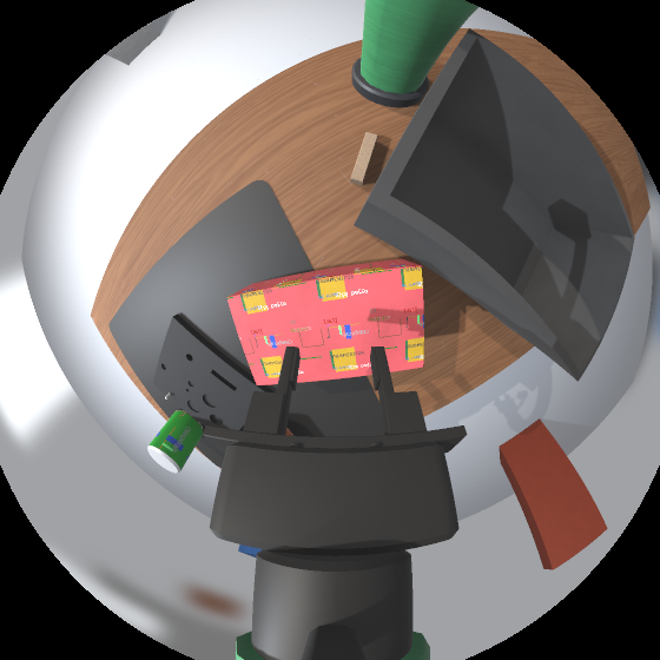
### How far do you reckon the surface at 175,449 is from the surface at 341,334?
about 349 millimetres

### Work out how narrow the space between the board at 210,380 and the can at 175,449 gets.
about 9 millimetres

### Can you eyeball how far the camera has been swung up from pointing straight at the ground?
about 23 deg

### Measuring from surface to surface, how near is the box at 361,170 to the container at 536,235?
about 12 millimetres

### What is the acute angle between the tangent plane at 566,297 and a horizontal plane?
about 90 deg

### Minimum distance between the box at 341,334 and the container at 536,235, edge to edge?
about 7 millimetres

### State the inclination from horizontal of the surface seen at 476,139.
about 88 deg

